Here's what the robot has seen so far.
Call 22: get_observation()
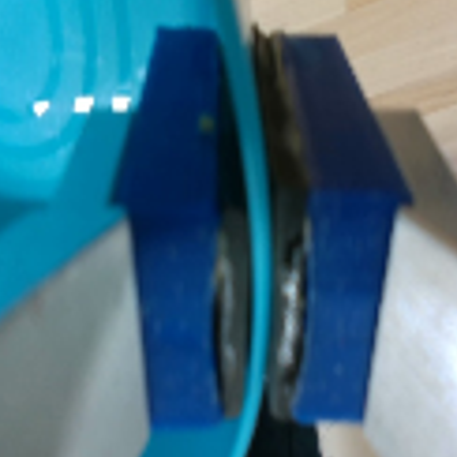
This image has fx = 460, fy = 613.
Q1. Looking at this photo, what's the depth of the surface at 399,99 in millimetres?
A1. 381 millimetres

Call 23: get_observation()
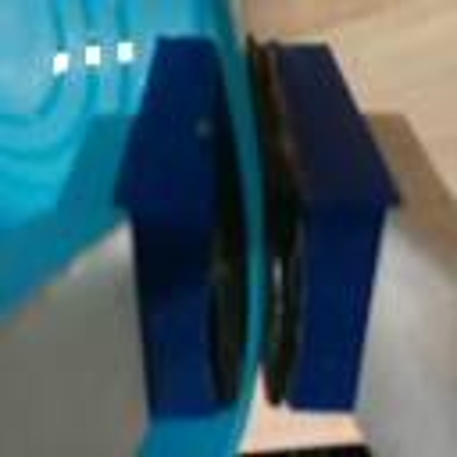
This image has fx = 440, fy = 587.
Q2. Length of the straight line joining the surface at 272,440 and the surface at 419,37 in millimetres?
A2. 490 millimetres

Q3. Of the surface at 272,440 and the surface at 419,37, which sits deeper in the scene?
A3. the surface at 272,440

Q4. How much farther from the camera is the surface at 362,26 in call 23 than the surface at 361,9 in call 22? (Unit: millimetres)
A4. 86 millimetres

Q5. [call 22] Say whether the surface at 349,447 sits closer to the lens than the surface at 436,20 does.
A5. no

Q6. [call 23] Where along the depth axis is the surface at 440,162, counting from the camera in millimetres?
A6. 485 millimetres

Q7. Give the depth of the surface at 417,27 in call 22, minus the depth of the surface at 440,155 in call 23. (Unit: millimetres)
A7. -131 millimetres

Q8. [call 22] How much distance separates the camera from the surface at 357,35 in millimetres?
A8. 354 millimetres

